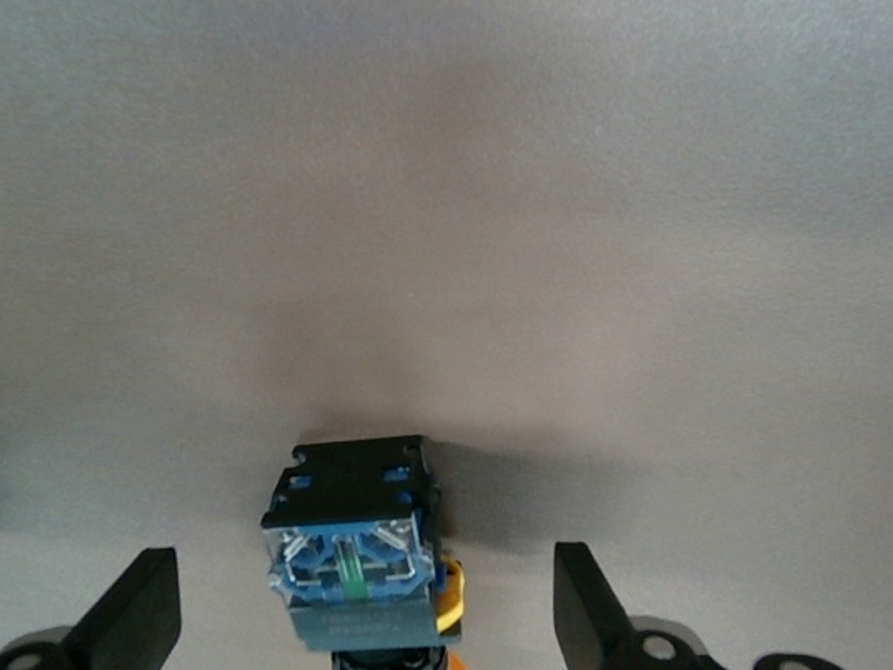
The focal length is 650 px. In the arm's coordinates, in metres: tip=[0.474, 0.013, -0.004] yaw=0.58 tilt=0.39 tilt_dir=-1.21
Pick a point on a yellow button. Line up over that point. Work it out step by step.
Yellow button: pixel (355, 550)
Going straight down, the gripper lands at: (369, 559)
Offset right in the image ≈ 0.001 m
Offset up in the image ≈ 0.023 m
Image right, in the arm's axes = (cos(yaw), sin(yaw)) = (cos(0.58), sin(0.58)) = (0.836, 0.548)
Image up, in the arm's axes = (-sin(yaw), cos(yaw)) = (-0.548, 0.836)
Move = offset right * image right + offset up * image up = 0.001 * (0.836, 0.548) + 0.023 * (-0.548, 0.836) = (-0.012, 0.020) m
New position = tip + move = (0.474, 0.013) + (-0.012, 0.020) = (0.462, 0.033) m
Distance to move = sqrt((-0.012)^2 + 0.020^2) = 0.023 m
Lined up before the move (within 0.02 m)? 0.023 >= 0.02, so no
